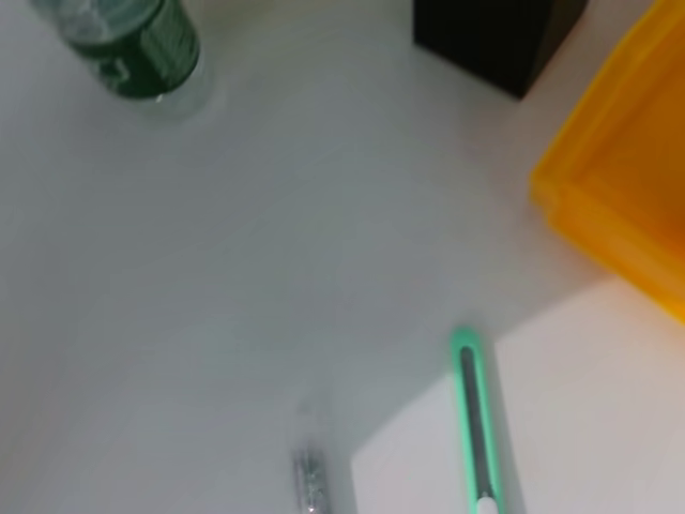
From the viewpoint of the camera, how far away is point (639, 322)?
321 mm

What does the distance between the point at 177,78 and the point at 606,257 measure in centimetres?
23.6

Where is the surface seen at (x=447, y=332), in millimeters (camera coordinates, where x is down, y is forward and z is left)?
(37, 327, -50)

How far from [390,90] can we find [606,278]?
15.4 centimetres

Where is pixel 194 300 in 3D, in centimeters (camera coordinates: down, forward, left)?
(2.2, 34.2, 8.2)

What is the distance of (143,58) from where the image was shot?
0.32m

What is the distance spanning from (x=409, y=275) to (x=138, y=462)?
0.537 feet

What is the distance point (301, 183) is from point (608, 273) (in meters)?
0.17

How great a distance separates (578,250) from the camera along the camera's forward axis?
13.10 inches

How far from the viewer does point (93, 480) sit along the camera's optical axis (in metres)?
0.32

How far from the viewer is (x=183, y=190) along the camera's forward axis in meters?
0.36

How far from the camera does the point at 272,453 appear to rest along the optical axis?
31.8 cm

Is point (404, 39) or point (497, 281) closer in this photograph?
point (497, 281)

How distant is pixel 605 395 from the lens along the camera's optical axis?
313 mm

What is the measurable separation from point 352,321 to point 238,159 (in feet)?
0.37

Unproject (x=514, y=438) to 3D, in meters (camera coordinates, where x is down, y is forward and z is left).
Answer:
(0.086, 0.311, -0.078)

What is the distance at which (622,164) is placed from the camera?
34.2 centimetres

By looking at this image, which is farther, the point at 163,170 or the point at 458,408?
the point at 163,170

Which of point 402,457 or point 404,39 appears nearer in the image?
point 402,457

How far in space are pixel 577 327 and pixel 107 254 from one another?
248 mm

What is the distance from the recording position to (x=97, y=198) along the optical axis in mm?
363
